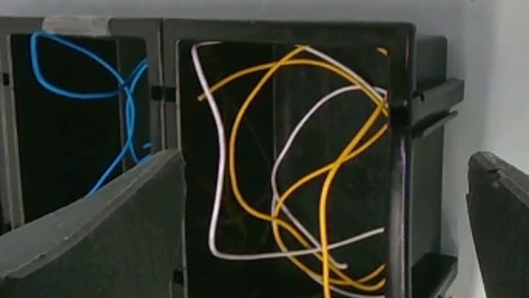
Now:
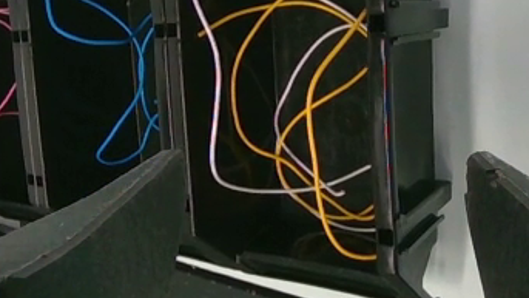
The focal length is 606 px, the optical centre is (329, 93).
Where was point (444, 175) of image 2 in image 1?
[451, 250]
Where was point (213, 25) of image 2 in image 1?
[214, 87]
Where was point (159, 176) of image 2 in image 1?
on the gripper
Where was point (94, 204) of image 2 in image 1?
on the gripper
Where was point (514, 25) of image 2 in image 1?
out of view
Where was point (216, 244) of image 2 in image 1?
out of view
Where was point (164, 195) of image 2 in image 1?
on the gripper
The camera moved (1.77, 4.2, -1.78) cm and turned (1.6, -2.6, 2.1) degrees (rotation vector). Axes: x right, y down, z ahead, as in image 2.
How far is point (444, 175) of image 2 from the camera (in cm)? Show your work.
Match in image 1: (451, 250)
Lens distortion: small
With the camera's turn undone = (451, 250) rotated by (-1.6, 2.6, -2.1) degrees = (487, 265)
Shift in y = 265 - 175 = 90 px
Pixels from centre = 265 - 93 = 172 px
Depth = (focal length * move down - pixels from centre * move ahead) / shift = (606 * 4.2 - 172 * (-1.78)) / 90 = (2545.2 - (-306.16)) / 90 = 2851.36 / 90 = 31.7 cm
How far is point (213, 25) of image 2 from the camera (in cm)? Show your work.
Match in image 1: (214, 87)
Lens distortion: small
With the camera's turn undone = (214, 87) rotated by (-1.6, 2.6, -2.1) degrees = (242, 108)
Shift in y = 108 - 25 = 83 px
Pixels from centre = 108 - 93 = 15 px
Depth = (focal length * move down - pixels from centre * move ahead) / shift = (606 * 4.2 - 15 * (-1.78)) / 83 = (2545.2 - (-26.7)) / 83 = 2571.9 / 83 = 31.0 cm
